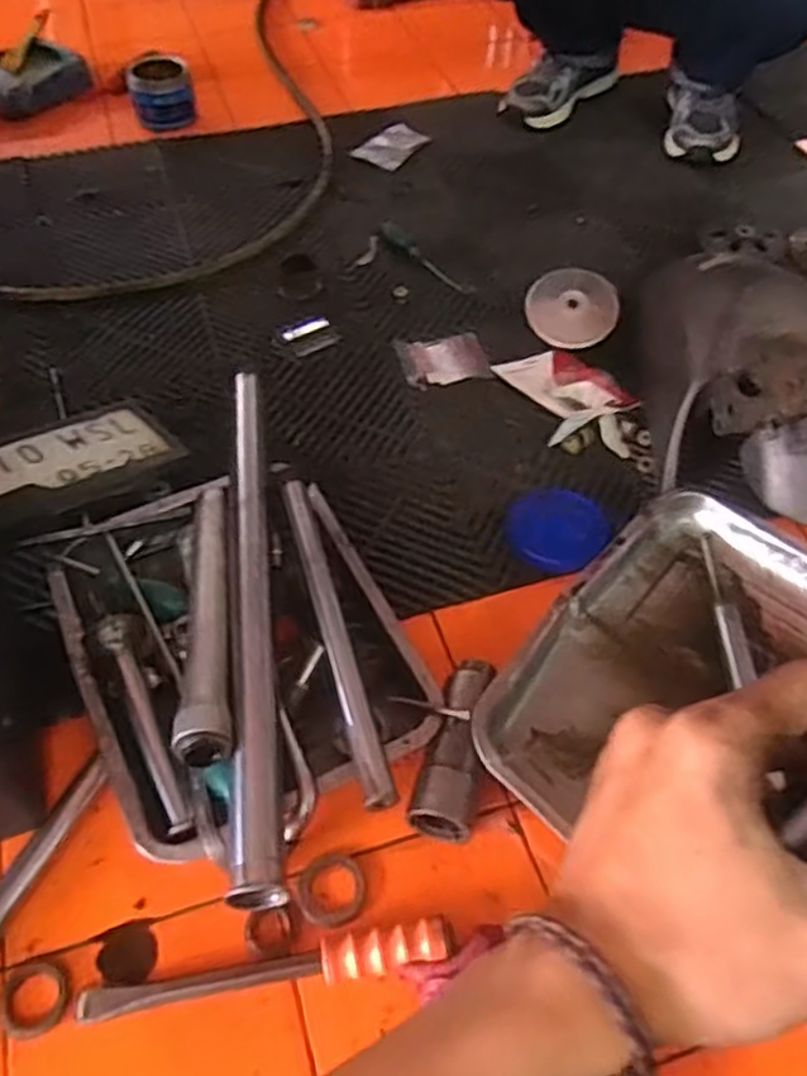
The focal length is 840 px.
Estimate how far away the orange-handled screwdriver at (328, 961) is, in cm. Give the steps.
Edges: (77, 1008), (453, 938)
Actual span parallel to the image plane ≈ 27.4 cm
Apparent span = √((453 − 77)² + (1008 − 938)²) = 382 px
Depth = focal length × actual span / apparent span = 840 × 27.4 / 382 = 60.3 cm
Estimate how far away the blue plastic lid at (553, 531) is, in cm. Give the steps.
Edges: (505, 531), (614, 531)
Actual span parallel to the image plane ≈ 11.3 cm
Apparent span = 614 − 505 = 109 px
Depth = focal length × actual span / apparent span = 840 × 11.3 / 109 = 87.1 cm
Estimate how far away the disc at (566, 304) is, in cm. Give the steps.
Edges: (523, 308), (620, 308)
Actual span parallel to the image plane ≈ 12.1 cm
Apparent span = 620 − 523 = 97 px
Depth = focal length × actual span / apparent span = 840 × 12.1 / 97 = 104.8 cm
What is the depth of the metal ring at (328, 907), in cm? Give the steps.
Edges: (332, 853), (332, 928)
Actual span parallel to the image plane ≈ 5.8 cm
Apparent span = 928 − 853 = 75 px
Depth = focal length × actual span / apparent span = 840 × 5.8 / 75 = 65.0 cm
